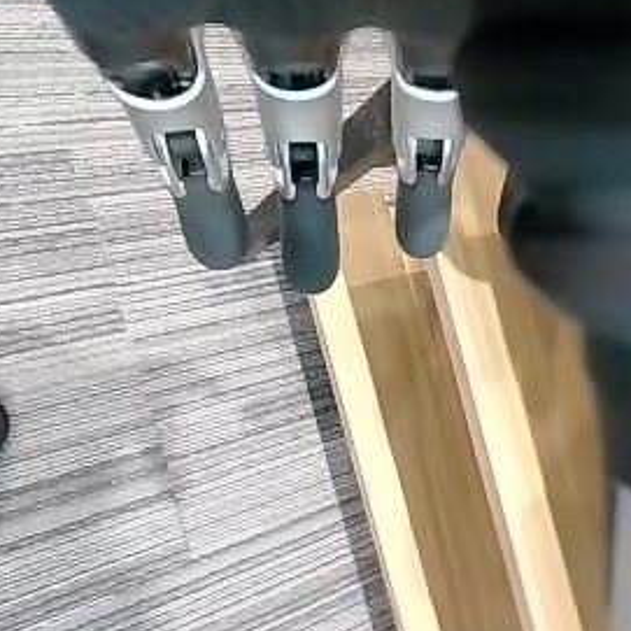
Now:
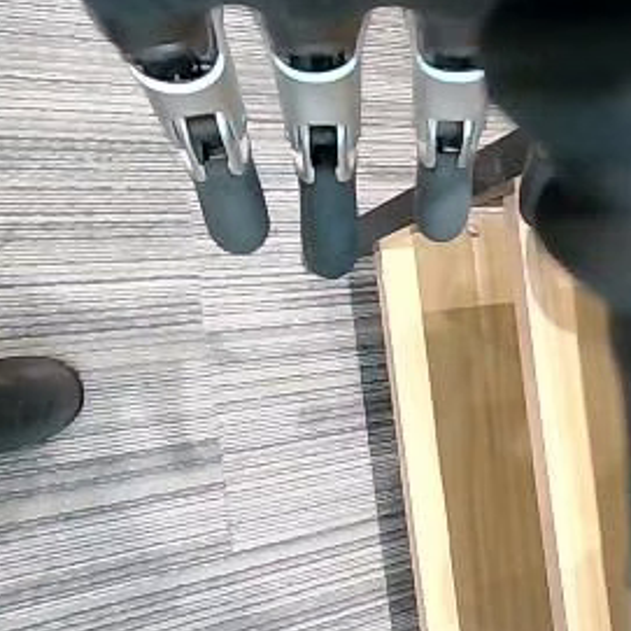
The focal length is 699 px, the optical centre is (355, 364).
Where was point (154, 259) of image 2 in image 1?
[64, 272]
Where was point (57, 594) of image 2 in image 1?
[10, 628]
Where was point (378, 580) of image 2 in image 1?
[347, 566]
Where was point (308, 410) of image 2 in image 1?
[251, 405]
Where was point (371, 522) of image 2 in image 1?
[332, 509]
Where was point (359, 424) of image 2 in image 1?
[306, 412]
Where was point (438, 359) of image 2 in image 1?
[371, 334]
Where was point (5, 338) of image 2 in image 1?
out of view
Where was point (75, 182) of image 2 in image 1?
out of view
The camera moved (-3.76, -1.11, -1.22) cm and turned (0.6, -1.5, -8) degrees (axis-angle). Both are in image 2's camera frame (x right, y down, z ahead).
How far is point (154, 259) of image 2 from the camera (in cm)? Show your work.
Same point in image 1: (64, 272)
Lens distortion: small
Corrected for the turn = (64, 272) rotated by (-0.6, 1.5, 8) degrees = (101, 242)
Parallax in x = 101 - 154 = -53 px
Pixels from centre = 101 - 355 = -254 px
Depth = (focal length * move right - pixels from centre * move ahead) / parallax = (699 * (-3.76) - (-254) * (-1.22)) / (-53) = (-2628.24 - 309.88) / (-53) = -2938.12 / (-53) = 55.4 cm
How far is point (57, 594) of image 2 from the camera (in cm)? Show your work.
Same point in image 1: (10, 628)
Lens distortion: small
Corrected for the turn = (10, 628) rotated by (-0.6, 1.5, 8) degrees = (-2, 584)
Parallax in x = -2 - 57 = -59 px
Pixels from centre = -2 - 355 = -357 px
Depth = (focal length * move right - pixels from centre * move ahead) / parallax = (699 * (-3.76) - (-357) * (-1.22)) / (-59) = (-2628.24 - 435.54) / (-59) = -3063.78 / (-59) = 51.9 cm
